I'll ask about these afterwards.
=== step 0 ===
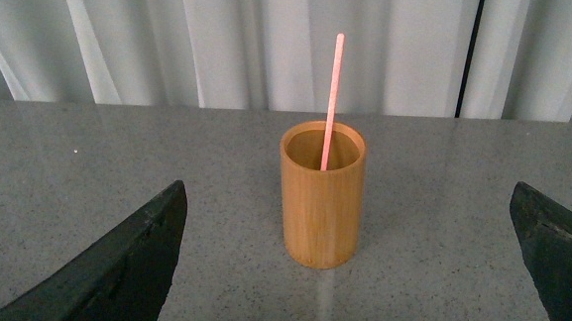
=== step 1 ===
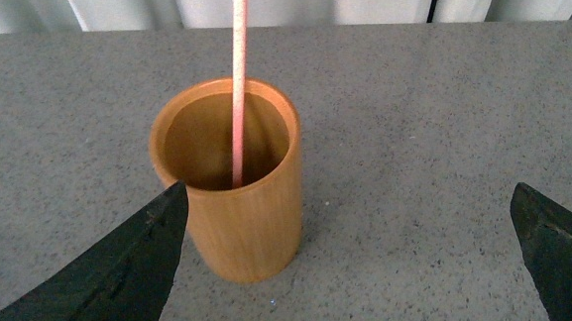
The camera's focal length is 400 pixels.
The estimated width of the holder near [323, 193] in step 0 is 75 millimeters.
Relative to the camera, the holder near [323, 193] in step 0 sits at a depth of 347 millimeters.
